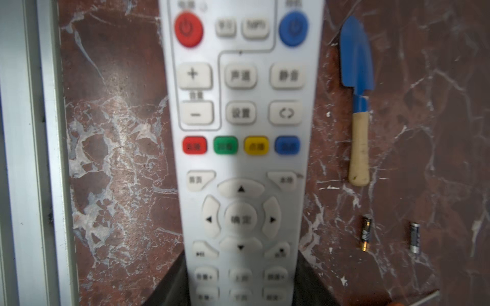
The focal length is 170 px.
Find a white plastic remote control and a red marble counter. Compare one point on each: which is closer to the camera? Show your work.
White plastic remote control: pixel (239, 158), depth ≈ 6.0 cm
Red marble counter: pixel (119, 158), depth ≈ 17.1 cm
Depths: 6.0 < 17.1
Closer to the camera: white plastic remote control
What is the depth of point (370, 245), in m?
0.25
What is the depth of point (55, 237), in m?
0.16
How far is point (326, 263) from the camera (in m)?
0.23
